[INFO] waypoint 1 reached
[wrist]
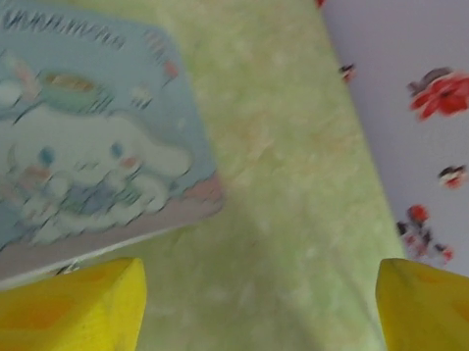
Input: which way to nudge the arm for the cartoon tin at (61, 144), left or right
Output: Left.
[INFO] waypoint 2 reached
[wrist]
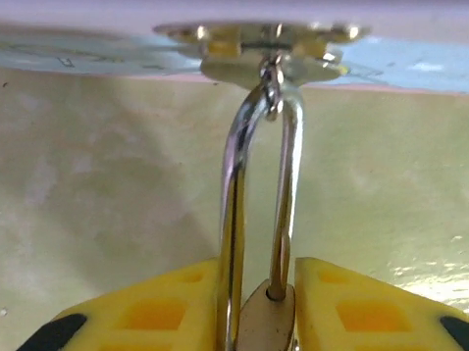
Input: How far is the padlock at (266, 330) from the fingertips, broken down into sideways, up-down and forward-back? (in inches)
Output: Right: 0.1 inches / down: 0.1 inches / back: 0.8 inches.
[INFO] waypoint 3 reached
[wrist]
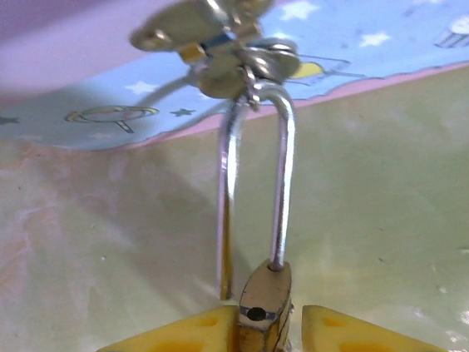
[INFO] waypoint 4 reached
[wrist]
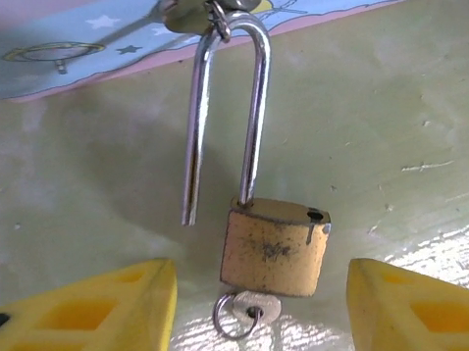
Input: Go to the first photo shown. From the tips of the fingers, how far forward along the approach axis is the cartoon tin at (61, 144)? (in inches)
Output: 3.1 inches.
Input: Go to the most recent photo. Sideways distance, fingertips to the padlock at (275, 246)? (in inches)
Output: Right: 0.2 inches.
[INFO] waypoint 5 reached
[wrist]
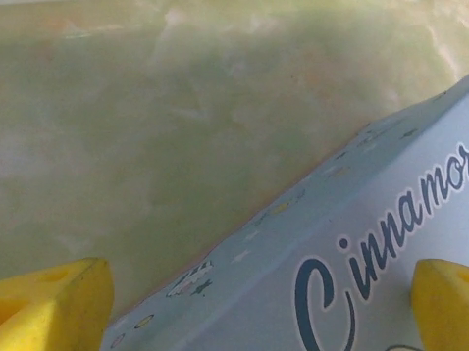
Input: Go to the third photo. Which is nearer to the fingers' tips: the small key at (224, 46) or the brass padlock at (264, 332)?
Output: The brass padlock.
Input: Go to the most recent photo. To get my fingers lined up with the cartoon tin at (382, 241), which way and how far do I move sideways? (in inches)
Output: Right: 1.2 inches.
